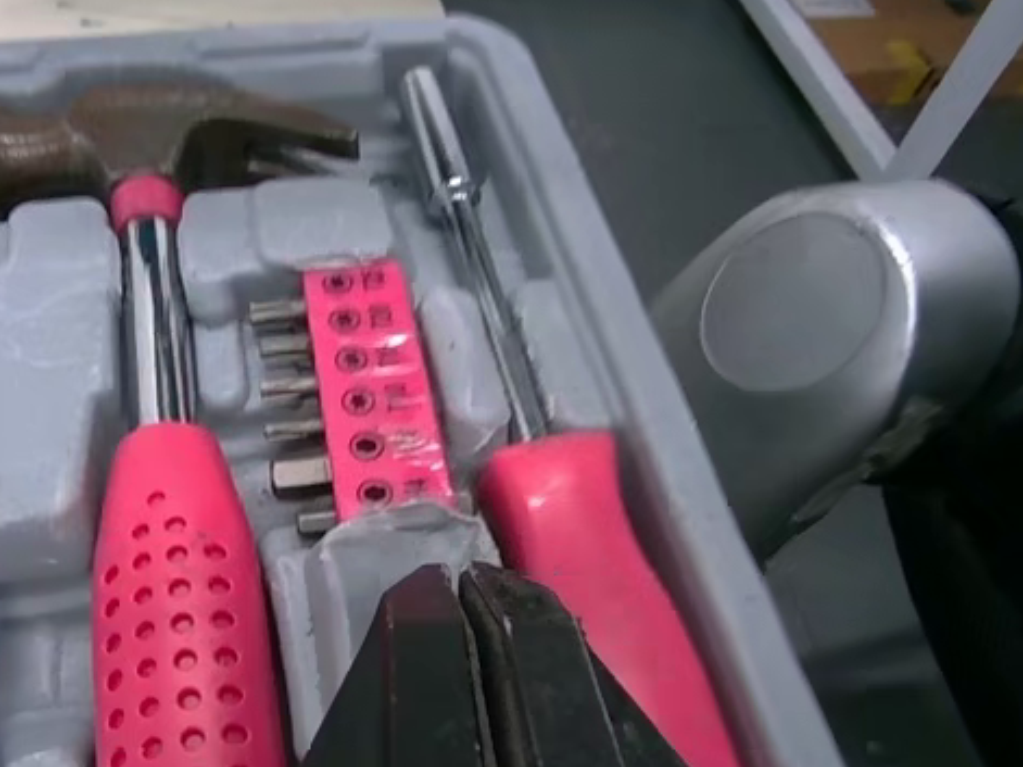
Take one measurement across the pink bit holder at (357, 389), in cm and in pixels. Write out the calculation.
True size ≈ 1.6 cm
Edges: (320, 395), (428, 379)
Apparent size = sqrt((428 - 320)^2 + (395 - 379)^2) = 109 px
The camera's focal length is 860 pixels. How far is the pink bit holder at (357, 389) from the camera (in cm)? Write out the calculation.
Depth = focal length * true size / apparent size = 860 * 1.6 / 109 = 12.6 cm
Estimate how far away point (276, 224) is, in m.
0.140
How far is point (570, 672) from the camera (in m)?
0.070
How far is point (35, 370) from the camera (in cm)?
12.4
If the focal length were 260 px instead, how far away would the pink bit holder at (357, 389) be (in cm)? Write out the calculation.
Depth = focal length * true size / apparent size = 260 * 1.6 / 109 = 3.8 cm
